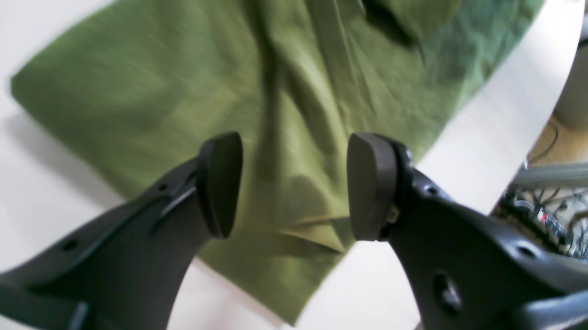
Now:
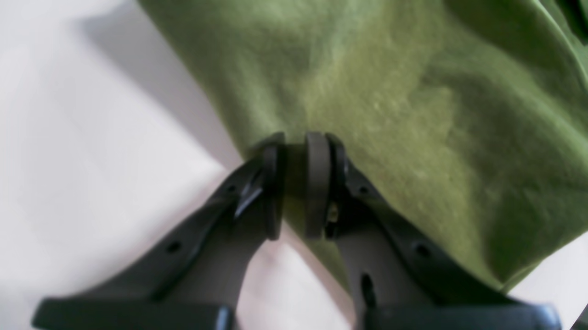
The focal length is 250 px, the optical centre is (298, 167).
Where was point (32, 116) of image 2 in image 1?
out of view
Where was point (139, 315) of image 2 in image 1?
on the gripper
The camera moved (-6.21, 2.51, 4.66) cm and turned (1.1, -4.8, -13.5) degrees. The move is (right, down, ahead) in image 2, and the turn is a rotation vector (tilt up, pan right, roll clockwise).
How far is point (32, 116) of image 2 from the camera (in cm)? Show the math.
Match in image 1: out of view, so can't triangulate
Depth by eye: about 11.0 cm
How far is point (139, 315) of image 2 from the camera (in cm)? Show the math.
Match in image 1: it moves with the camera, so can't triangulate
Depth by eye: about 4.0 cm
